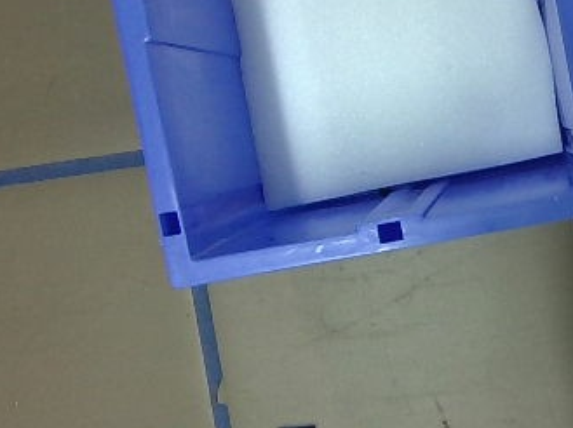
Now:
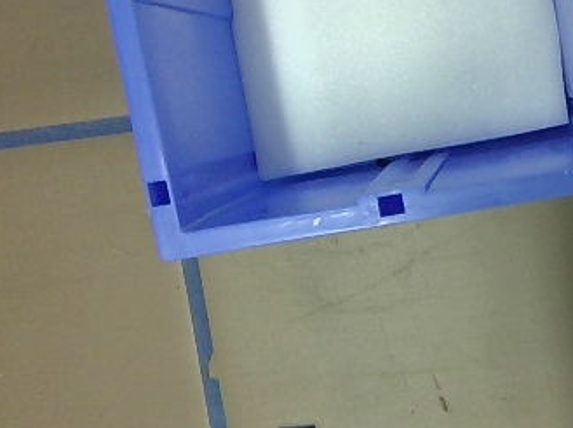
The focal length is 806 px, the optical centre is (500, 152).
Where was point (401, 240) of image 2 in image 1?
[402, 267]
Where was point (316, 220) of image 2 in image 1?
[318, 247]
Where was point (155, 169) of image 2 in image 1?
[167, 200]
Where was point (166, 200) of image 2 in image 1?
[177, 230]
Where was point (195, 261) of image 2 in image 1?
[205, 289]
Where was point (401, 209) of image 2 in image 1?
[400, 236]
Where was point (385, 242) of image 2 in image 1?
[387, 269]
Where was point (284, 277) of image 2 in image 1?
[291, 304]
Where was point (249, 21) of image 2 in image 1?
[256, 58]
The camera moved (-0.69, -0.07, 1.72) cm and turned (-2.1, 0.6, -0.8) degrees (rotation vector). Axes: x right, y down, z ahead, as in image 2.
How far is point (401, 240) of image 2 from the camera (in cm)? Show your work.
Match in image 1: (402, 267)
Lens distortion: small
Corrected for the turn = (402, 267) rotated by (2.1, -0.6, 0.8) degrees = (392, 236)
Shift in x = 392 - 401 = -9 px, too small to triangulate
Estimated depth ≈ 48.4 cm
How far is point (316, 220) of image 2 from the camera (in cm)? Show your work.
Match in image 1: (318, 247)
Lens distortion: small
Corrected for the turn = (318, 247) rotated by (2.1, -0.6, 0.8) degrees = (309, 215)
Shift in x = 309 - 316 = -7 px, too small to triangulate
Estimated depth ≈ 32.9 cm
